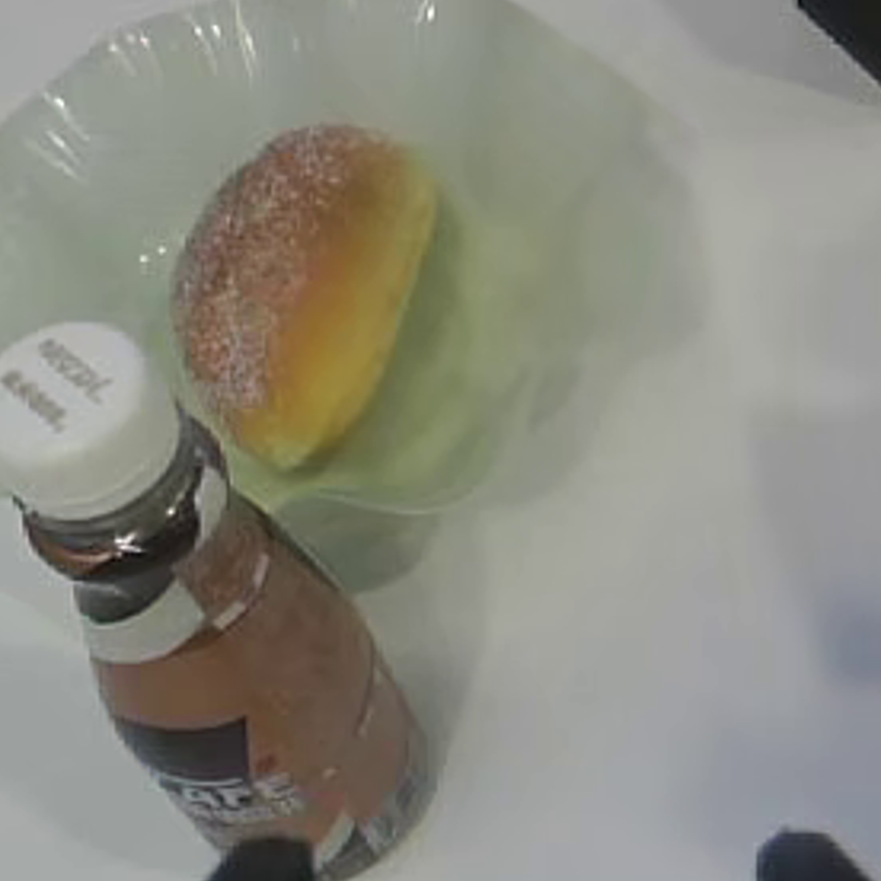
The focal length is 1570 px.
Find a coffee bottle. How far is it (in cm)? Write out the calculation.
Location: (253, 697)
Edge pixels: (100, 680), (281, 533)
Span in pixels = sqrt((281 - 100)^2 + (680 - 533)^2) = 233 px
True span: about 4.6 cm
Distance from the camera = focal length * true span / span in pixels = 1570 * 4.6 / 233 = 31.0 cm
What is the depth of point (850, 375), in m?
0.440
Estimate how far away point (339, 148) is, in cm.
43.9
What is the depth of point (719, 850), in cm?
37.0
